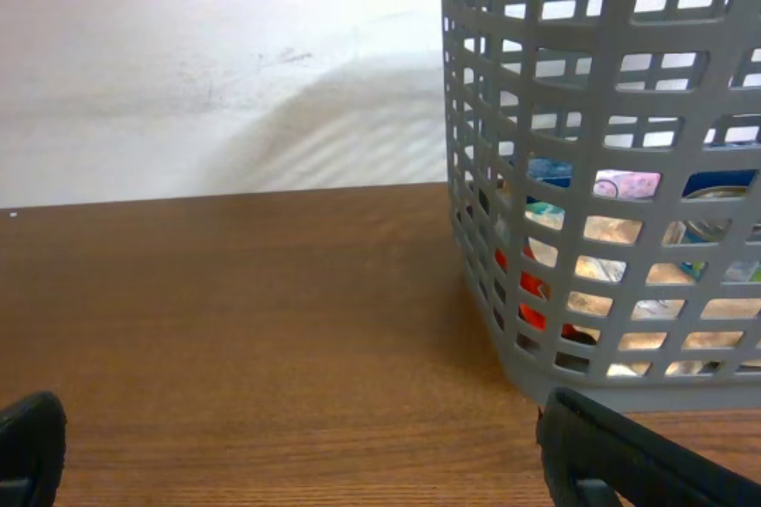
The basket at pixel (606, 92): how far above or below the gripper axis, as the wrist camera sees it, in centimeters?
On the wrist cam picture, the basket is away from where the fingers aim, vertically, by 5.1 centimeters up.
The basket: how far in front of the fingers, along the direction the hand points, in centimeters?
Ignoring sideways offset, the basket is ahead of the fingertips along the approach axis by 11.6 centimeters.
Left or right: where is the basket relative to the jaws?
To grasp the basket, the jaws have to slide right.
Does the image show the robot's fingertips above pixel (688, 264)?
No.
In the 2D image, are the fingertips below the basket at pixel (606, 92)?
Yes.
